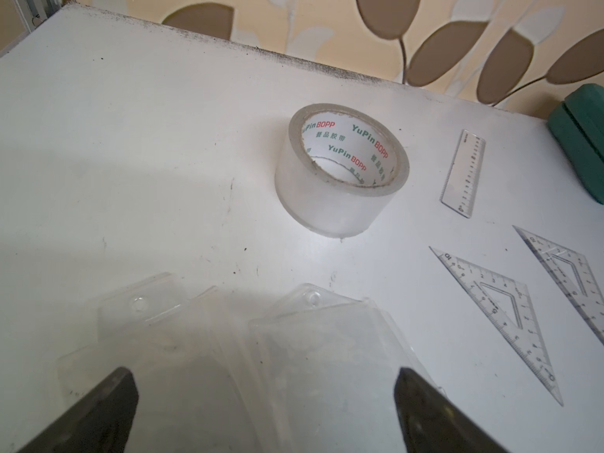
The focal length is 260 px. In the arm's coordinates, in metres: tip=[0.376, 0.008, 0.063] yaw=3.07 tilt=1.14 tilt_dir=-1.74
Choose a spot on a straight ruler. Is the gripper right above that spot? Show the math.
Straight ruler: pixel (459, 189)
Spot straight below the gripper: (244, 402)
Gap right in the picture ≈ 0.219 m
Gap up in the picture ≈ 0.181 m
Picture right, in the arm's axes = (cos(yaw), sin(yaw)) = (cos(3.07), sin(3.07)) = (-0.997, 0.072)
Picture up, in the arm's axes = (-sin(yaw), cos(yaw)) = (-0.072, -0.997)
Move = gap right × picture right + gap up × picture up = 0.219 × (-0.997, 0.072) + 0.181 × (-0.072, -0.997) = (-0.231, -0.165) m
Target = tip + move = (0.376, 0.008) + (-0.231, -0.165) = (0.145, -0.157) m
Length of the move = √((-0.231)² + (-0.165)²) = 0.284 m
Lined up (within 0.02 m)? 0.284 ≥ 0.02, so no
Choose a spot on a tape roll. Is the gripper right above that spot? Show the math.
Tape roll: pixel (342, 168)
Spot straight below the gripper: (244, 402)
Gap right in the picture ≈ 0.088 m
Gap up in the picture ≈ 0.184 m
Picture right, in the arm's axes = (cos(yaw), sin(yaw)) = (cos(3.07), sin(3.07)) = (-0.997, 0.072)
Picture up, in the arm's axes = (-sin(yaw), cos(yaw)) = (-0.072, -0.997)
Move = gap right × picture right + gap up × picture up = 0.088 × (-0.997, 0.072) + 0.184 × (-0.072, -0.997) = (-0.101, -0.177) m
Target = tip + move = (0.376, 0.008) + (-0.101, -0.177) = (0.275, -0.169) m
Length of the move = √((-0.101)² + (-0.177)²) = 0.204 m
Lined up (within 0.02 m)? 0.204 ≥ 0.02, so no
